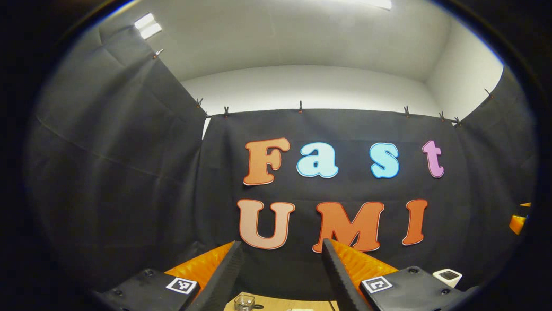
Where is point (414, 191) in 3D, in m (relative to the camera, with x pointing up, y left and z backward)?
(-0.221, -0.799, -0.712)

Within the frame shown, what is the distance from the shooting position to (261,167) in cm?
101.8

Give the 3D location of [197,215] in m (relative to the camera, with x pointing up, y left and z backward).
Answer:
(-0.422, 0.497, -0.924)

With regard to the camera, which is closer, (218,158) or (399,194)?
(399,194)

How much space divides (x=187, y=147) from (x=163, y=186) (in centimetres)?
36.9

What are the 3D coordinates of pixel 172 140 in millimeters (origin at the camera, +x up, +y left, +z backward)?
(113, 625, -884)

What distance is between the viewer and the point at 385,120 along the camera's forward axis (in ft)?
3.230

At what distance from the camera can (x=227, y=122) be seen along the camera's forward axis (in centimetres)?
127.2

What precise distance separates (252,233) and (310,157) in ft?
1.957

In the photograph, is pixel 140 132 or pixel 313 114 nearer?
pixel 140 132

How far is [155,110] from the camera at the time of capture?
0.742 metres

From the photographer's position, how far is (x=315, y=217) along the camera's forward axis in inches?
31.46

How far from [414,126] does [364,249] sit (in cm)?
100.6

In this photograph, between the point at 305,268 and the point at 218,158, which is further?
the point at 218,158

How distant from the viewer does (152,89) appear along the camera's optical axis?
2.296 feet

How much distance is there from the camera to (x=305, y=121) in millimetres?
1111

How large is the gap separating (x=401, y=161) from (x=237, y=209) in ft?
3.433

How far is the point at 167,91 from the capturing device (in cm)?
83.2

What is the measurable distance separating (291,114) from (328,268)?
1155mm

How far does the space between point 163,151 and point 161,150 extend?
0.011 meters

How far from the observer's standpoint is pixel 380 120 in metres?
0.996
